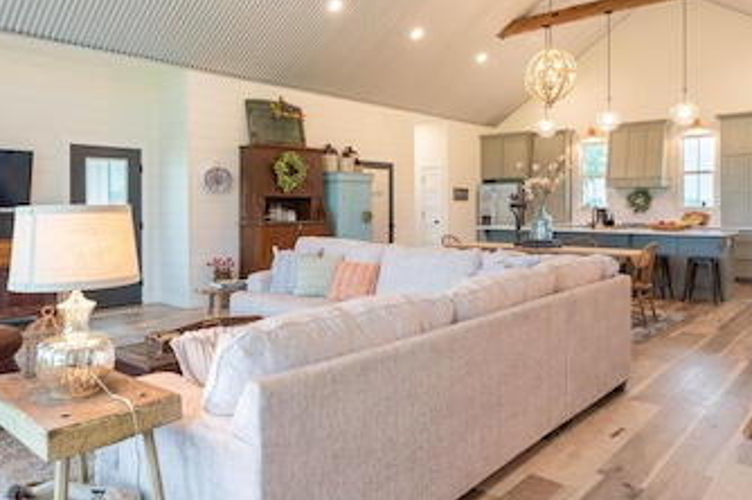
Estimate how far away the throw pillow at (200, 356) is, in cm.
218.8
